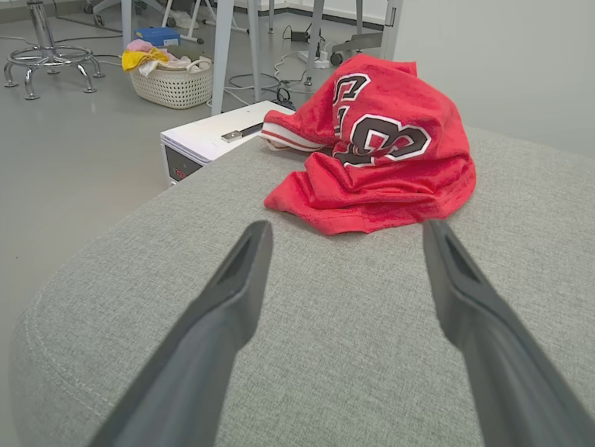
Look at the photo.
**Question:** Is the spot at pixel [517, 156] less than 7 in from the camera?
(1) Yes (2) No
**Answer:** (2) No

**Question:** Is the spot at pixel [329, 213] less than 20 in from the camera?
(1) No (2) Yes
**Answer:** (2) Yes

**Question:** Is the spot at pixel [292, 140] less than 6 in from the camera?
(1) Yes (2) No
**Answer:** (2) No

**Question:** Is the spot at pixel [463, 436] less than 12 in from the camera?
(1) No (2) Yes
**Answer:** (2) Yes

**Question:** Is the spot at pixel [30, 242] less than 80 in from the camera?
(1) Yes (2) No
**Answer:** (1) Yes

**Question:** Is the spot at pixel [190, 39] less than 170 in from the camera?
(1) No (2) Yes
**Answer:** (2) Yes

